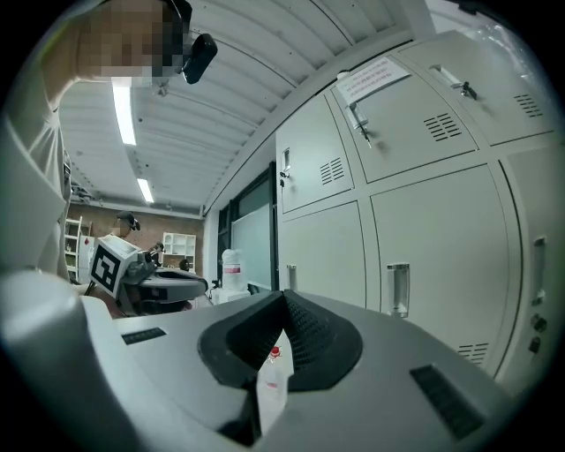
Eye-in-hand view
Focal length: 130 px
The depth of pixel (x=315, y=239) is 36.0 cm.
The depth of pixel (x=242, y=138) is 172.0 cm.
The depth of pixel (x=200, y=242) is 404.2 cm.
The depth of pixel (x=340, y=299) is 28.0 cm.
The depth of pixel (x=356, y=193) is 28.4 cm.
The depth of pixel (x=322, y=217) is 35.0 cm.
